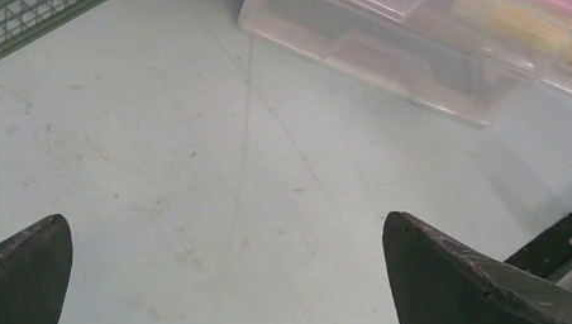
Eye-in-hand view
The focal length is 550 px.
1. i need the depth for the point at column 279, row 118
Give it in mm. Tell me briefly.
Measured from the camera, the point at column 279, row 118 is 406 millimeters away.
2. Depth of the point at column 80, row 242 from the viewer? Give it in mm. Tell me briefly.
In this image, the depth of the point at column 80, row 242 is roughly 300 millimeters.
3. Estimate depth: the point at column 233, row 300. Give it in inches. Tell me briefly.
From the viewpoint of this photo, the point at column 233, row 300 is 12.6 inches away.
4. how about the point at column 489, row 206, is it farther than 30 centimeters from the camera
yes
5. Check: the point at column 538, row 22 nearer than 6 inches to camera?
no
